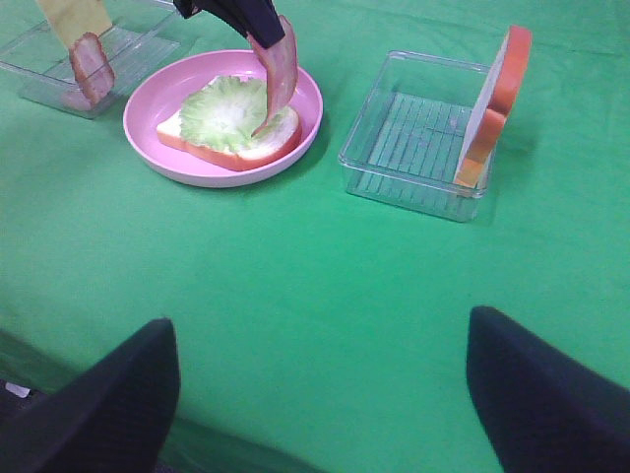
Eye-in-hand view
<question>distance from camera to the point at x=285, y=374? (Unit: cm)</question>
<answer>approx. 36 centimeters</answer>
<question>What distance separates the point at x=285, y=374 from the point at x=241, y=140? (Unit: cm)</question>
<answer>approx. 23 centimeters</answer>
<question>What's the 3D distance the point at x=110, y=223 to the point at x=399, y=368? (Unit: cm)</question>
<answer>approx. 28 centimeters</answer>
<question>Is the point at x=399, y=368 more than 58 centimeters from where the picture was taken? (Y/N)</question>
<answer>N</answer>
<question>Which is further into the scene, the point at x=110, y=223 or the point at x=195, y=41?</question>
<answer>the point at x=195, y=41</answer>
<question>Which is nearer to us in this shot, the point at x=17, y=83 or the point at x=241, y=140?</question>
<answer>the point at x=241, y=140</answer>
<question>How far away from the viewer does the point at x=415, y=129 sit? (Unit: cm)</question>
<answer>approx. 54 centimeters</answer>
